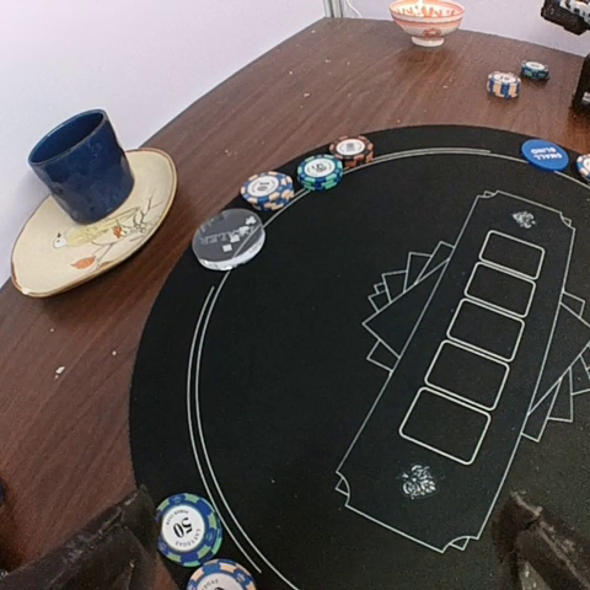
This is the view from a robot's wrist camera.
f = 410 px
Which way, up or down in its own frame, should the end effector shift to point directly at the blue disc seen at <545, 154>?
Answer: Up
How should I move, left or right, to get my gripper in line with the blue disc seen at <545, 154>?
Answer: Right
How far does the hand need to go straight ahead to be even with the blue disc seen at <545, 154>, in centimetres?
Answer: Around 30.9 centimetres
